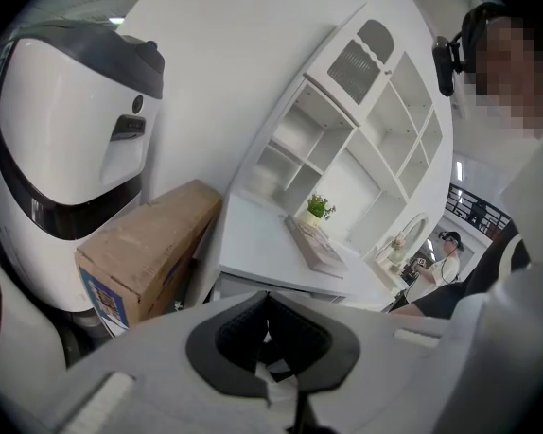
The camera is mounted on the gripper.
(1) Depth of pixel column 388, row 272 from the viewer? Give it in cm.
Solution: 125.1
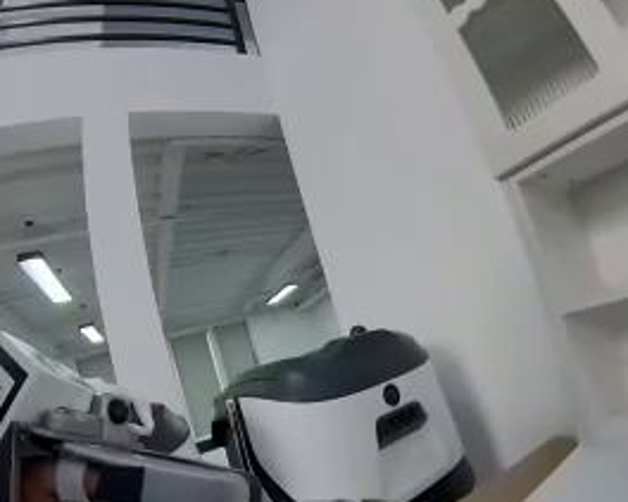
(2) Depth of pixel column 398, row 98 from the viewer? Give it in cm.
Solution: 121.3
